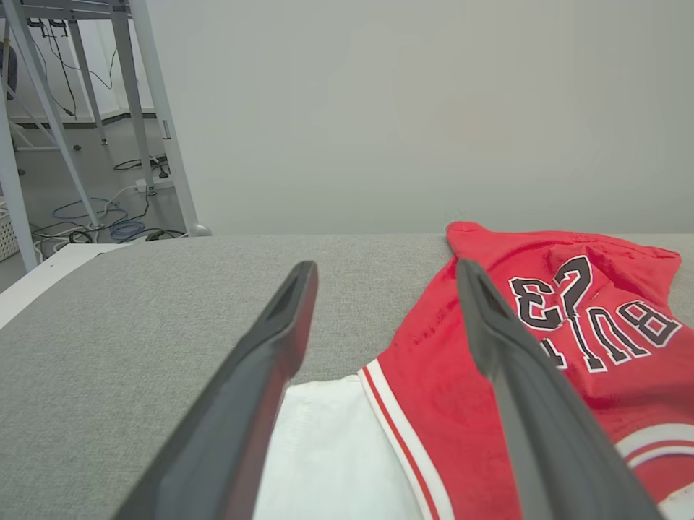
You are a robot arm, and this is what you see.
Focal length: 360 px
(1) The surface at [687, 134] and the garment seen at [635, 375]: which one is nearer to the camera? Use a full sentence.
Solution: Of the surface at [687, 134] and the garment seen at [635, 375], the lower depth value goes to the garment seen at [635, 375].
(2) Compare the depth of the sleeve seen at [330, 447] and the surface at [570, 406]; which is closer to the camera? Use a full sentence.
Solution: Comparing how far the sleeve seen at [330, 447] and the surface at [570, 406] are from the camera, the nearer is the surface at [570, 406].
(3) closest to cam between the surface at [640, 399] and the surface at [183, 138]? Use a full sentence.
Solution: Of the surface at [183, 138] and the surface at [640, 399], the one nearer the lens is the surface at [640, 399].
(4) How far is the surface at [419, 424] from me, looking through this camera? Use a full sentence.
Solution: The surface at [419, 424] has a depth from the camera of 22.9 cm.
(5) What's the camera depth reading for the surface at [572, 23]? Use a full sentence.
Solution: The range from the camera to the surface at [572, 23] is 49.1 cm.
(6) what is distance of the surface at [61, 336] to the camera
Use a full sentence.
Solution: In camera coordinates, the surface at [61, 336] has a depth of 32.3 cm.
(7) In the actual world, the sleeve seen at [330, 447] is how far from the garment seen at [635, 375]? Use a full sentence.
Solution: distance from the sleeve seen at [330, 447] to the garment seen at [635, 375] is roughly 20.6 cm
